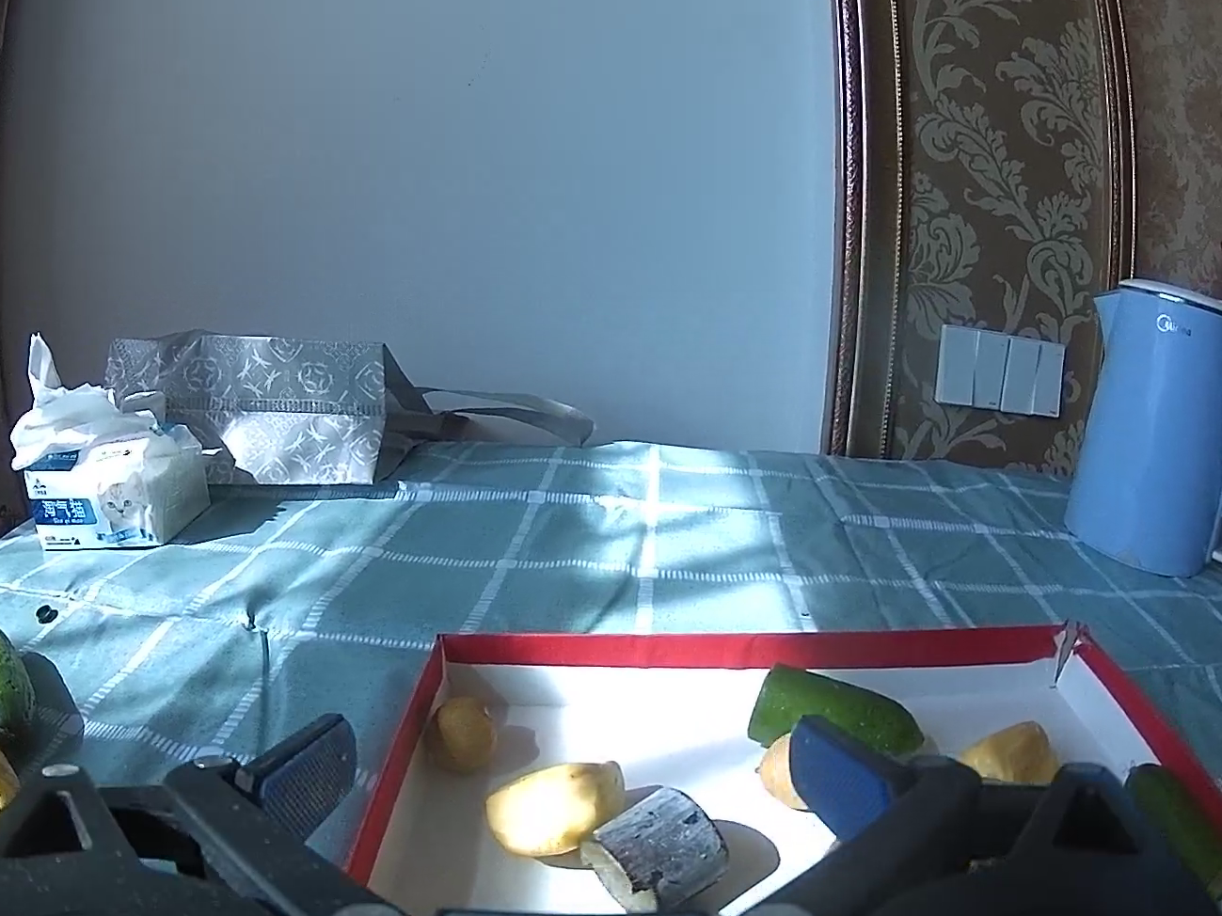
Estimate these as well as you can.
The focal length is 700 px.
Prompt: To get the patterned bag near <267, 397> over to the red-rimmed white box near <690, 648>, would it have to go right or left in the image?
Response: Right.

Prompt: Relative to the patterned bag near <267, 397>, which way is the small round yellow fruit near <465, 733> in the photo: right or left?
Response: Right.

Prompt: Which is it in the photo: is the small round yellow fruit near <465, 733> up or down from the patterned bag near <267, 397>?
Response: Down.

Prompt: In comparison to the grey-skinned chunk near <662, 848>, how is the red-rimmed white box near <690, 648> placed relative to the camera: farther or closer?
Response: Farther.

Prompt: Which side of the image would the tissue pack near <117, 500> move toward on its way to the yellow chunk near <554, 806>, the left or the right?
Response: Right.

